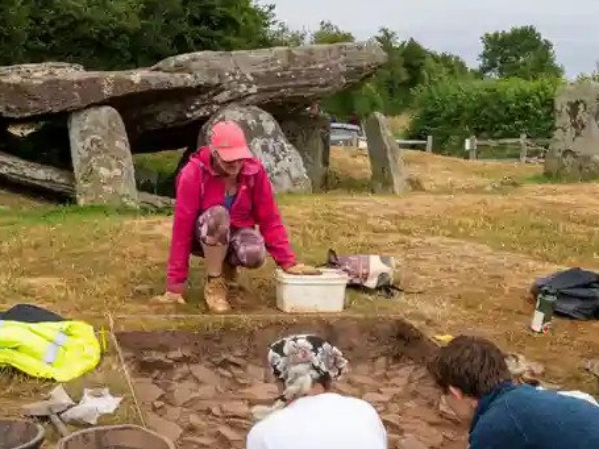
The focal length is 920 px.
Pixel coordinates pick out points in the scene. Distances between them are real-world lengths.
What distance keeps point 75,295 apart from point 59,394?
224 centimetres

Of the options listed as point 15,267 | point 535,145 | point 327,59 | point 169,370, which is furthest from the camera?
point 535,145

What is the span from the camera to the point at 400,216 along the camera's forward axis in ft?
38.0

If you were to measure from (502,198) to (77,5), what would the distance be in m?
13.0

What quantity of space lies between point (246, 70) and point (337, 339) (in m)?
7.99

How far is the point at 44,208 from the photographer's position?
11.7 meters

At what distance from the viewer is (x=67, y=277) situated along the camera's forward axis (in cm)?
768

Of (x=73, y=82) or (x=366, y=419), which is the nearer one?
(x=366, y=419)

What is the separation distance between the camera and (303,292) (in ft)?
22.1

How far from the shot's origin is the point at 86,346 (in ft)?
18.6

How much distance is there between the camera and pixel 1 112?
1217 centimetres

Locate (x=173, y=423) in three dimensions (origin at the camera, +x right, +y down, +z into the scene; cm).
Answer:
(-70, 113, 527)

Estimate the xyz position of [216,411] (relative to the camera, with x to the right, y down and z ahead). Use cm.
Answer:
(-49, 113, 559)

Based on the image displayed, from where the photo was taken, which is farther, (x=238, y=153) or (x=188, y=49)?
(x=188, y=49)

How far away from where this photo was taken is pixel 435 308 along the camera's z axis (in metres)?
7.14

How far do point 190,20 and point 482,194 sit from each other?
57.3 feet

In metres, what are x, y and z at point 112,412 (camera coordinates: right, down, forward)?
(-0.97, 0.99, 4.93)

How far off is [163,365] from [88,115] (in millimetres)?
6865

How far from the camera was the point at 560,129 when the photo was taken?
1730 cm

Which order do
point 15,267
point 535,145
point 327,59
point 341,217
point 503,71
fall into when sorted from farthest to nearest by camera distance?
point 503,71, point 535,145, point 327,59, point 341,217, point 15,267

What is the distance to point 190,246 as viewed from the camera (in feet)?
23.3

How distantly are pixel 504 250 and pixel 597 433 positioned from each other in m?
6.44

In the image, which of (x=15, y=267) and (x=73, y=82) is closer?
(x=15, y=267)
